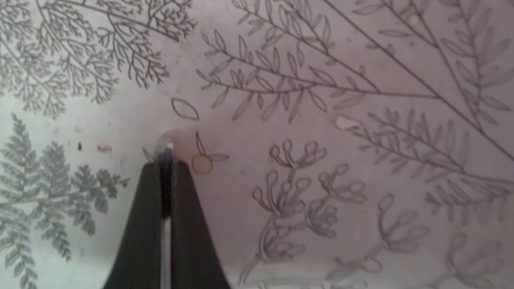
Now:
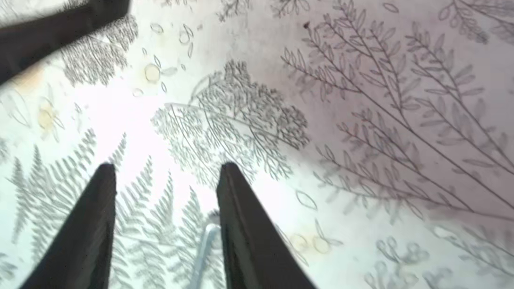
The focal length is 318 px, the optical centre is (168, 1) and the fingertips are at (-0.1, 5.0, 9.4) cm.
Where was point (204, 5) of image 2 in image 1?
out of view
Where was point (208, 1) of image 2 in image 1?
out of view
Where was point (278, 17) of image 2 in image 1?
out of view
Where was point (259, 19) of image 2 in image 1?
out of view
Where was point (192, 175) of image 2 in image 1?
[17, 99]
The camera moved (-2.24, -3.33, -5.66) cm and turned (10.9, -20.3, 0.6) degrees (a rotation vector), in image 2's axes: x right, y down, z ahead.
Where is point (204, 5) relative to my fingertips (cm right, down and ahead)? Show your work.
Match in image 1: out of view, so can't triangulate
Estimated depth ≈ 16.2 cm
Right of the camera = (x - centre x) · depth / focal length = (204 - 168) · 16.2 / 318 = 1.8 cm
Down from the camera = (y - centre y) · depth / focal length = (5 - 1) · 16.2 / 318 = 0.2 cm
From the fingertips = (right, down, depth) - fingertips = (1.8, 0.2, 16.2) - (-0.1, 5.0, 9.4) = (1.9, -4.8, 6.8) cm
Between the fingers? no
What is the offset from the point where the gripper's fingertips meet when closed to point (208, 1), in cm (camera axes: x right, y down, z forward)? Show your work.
Match in image 1: out of view, so can't triangulate
Estimated depth ≈ 16.1 cm
Right of the camera = (x - centre x) · depth / focal length = (208 - 168) · 16.1 / 318 = 2.0 cm
Down from the camera = (y - centre y) · depth / focal length = (1 - 1) · 16.1 / 318 = 0.0 cm
From the fingertips = (right, down, depth) - fingertips = (2.0, 0.0, 16.1) - (-0.1, 5.0, 9.4) = (2.1, -5.0, 6.7) cm
Between the fingers? no
